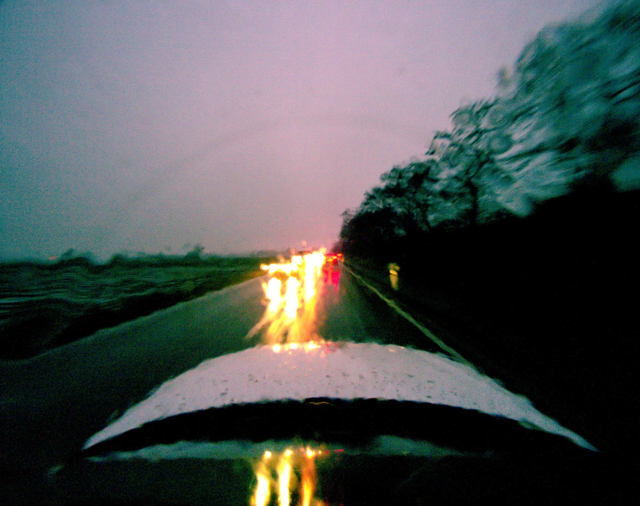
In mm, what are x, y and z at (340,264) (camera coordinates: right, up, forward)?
(1657, -1328, 24052)

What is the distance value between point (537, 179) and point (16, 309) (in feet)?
84.2

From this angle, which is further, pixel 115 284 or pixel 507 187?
pixel 115 284

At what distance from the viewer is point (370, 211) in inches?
1254

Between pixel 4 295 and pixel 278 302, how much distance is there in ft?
90.2

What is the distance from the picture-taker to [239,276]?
64.6ft

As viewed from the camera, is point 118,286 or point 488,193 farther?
point 118,286

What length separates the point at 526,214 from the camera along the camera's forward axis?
32.5ft

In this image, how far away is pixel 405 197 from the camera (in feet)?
71.7

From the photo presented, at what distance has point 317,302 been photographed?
747cm

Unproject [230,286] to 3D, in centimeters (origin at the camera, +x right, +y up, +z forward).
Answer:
(-535, -193, 1354)

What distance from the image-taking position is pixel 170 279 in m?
29.2

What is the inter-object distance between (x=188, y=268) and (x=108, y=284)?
2303cm

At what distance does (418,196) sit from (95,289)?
100 feet

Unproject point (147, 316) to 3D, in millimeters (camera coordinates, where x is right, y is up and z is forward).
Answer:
(-5247, -1881, 7086)

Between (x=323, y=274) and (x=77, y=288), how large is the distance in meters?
23.1

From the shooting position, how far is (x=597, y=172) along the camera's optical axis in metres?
8.36

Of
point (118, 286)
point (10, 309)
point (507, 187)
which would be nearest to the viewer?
point (10, 309)

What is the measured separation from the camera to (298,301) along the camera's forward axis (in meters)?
7.43

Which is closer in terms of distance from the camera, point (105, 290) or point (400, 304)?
point (400, 304)

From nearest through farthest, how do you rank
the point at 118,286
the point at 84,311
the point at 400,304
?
the point at 400,304, the point at 84,311, the point at 118,286

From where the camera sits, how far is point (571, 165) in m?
6.03

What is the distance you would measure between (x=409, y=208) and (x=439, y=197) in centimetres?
508
